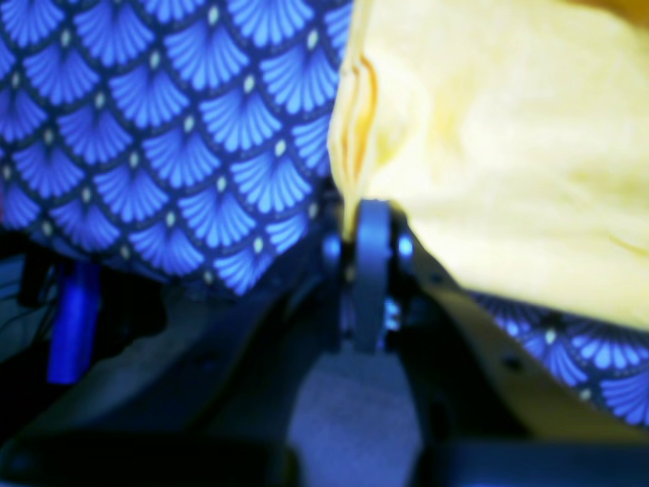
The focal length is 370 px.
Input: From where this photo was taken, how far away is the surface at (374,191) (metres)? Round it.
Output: 0.12 metres
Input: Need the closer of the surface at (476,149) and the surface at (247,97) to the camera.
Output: the surface at (476,149)
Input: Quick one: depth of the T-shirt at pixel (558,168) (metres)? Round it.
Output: 0.12 metres
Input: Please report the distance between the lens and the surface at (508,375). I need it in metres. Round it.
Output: 0.06 metres
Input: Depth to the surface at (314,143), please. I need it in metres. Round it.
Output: 0.14 metres
